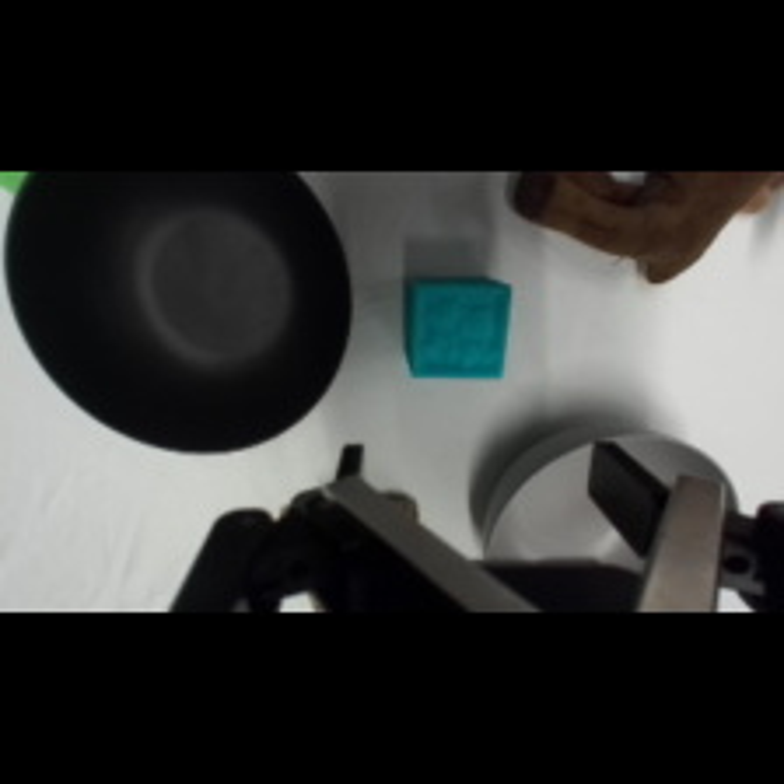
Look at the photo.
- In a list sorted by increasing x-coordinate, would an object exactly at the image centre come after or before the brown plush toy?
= before
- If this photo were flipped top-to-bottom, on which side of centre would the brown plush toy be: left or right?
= right
